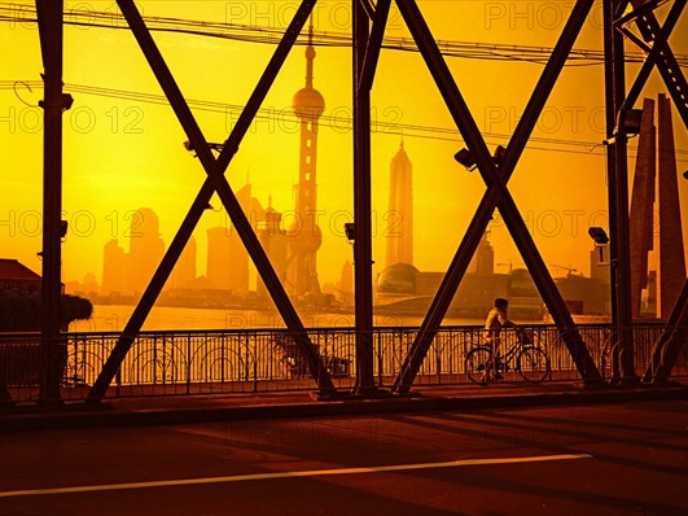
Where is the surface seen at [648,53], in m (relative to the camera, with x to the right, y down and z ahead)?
(5.83, -3.91, 14.43)

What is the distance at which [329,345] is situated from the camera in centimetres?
1357

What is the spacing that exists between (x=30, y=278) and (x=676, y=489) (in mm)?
20708

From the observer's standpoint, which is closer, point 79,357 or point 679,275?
point 79,357

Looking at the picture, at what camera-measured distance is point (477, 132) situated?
13.1 meters

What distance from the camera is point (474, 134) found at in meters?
13.1

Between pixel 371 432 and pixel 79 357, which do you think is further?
pixel 79 357

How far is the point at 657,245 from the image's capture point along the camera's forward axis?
90.3ft

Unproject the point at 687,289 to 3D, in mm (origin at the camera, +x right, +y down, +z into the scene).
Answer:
(6577, 608, 14420)

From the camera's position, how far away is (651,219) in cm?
2752

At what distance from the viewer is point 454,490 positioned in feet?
22.8

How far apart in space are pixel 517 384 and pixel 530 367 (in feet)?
2.37

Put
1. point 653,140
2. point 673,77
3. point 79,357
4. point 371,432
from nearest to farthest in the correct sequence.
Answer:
point 371,432 → point 79,357 → point 673,77 → point 653,140

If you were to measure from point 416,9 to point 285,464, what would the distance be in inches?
319

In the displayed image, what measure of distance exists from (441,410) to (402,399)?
2.12 ft

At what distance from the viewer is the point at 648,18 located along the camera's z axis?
14.4 meters

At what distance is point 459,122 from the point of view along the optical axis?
13065mm

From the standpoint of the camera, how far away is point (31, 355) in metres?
11.8

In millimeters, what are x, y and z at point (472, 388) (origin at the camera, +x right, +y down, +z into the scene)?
(2336, 2371, 13748)

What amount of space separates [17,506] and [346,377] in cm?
837

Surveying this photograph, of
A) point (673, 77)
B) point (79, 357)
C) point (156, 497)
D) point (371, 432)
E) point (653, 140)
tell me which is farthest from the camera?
point (653, 140)

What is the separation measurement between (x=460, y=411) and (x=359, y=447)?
347cm

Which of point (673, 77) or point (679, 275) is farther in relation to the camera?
point (679, 275)
